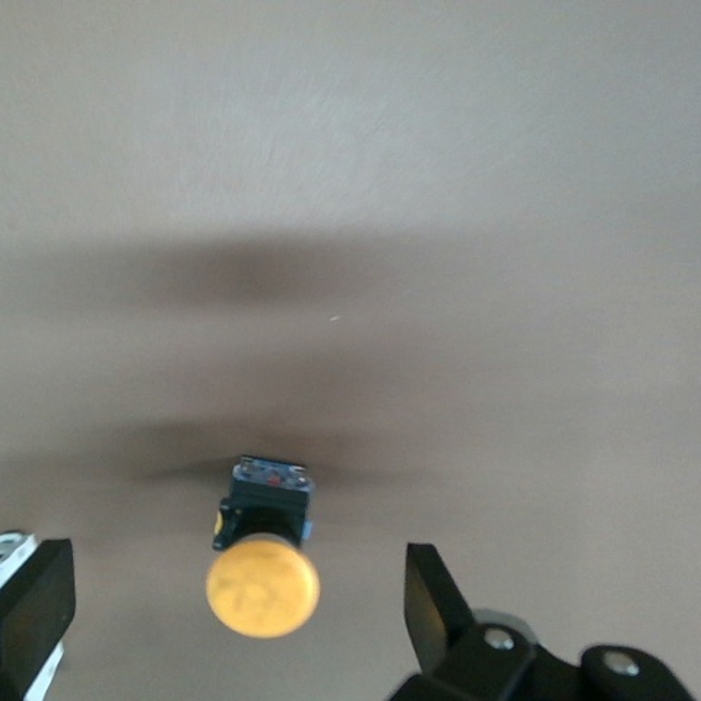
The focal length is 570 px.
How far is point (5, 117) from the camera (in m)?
0.24
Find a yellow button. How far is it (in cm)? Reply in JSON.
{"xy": [265, 587], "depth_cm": 19.6}
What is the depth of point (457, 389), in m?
0.26
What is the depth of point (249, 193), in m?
0.24
